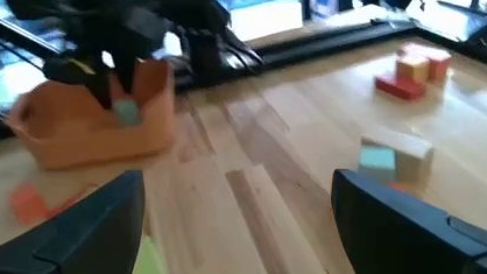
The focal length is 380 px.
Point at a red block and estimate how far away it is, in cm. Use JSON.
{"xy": [404, 89], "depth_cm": 49.0}
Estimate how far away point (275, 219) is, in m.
0.353
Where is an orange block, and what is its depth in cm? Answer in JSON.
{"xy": [27, 201], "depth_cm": 39.5}
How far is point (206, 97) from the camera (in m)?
0.589
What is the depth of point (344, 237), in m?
0.098
